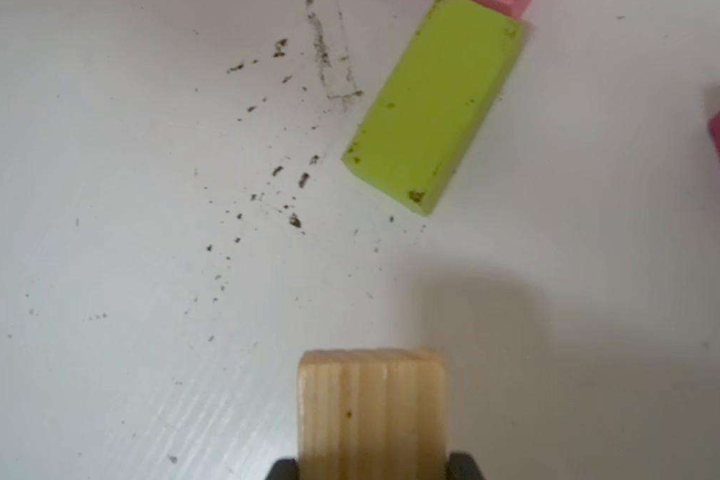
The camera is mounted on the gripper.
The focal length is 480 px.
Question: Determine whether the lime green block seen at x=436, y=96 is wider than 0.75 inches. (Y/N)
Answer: Y

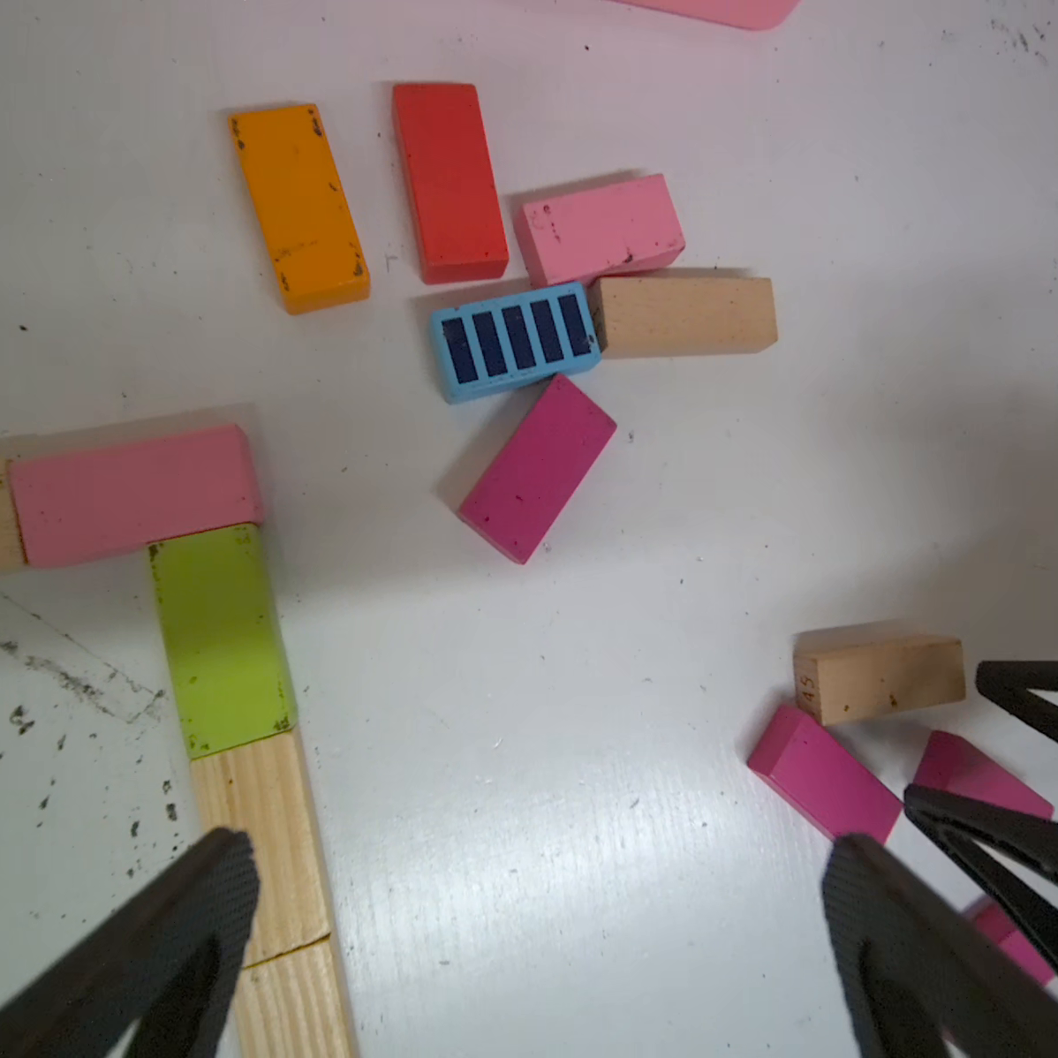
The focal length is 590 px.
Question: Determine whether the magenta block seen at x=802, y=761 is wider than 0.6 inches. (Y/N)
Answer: Y

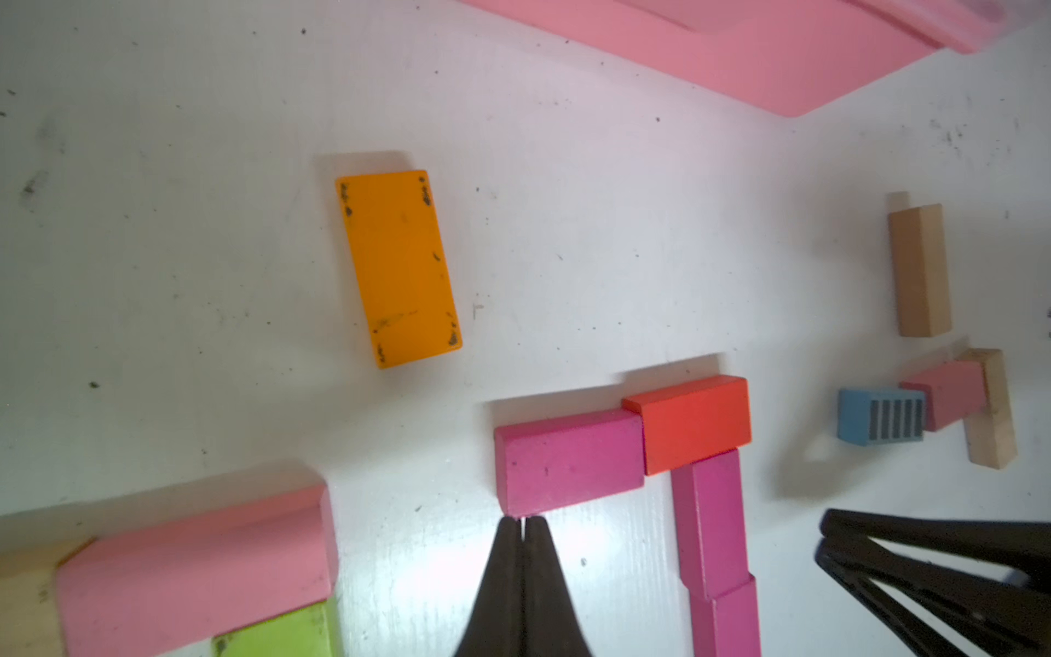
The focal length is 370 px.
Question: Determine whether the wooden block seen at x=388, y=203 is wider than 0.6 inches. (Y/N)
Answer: Y

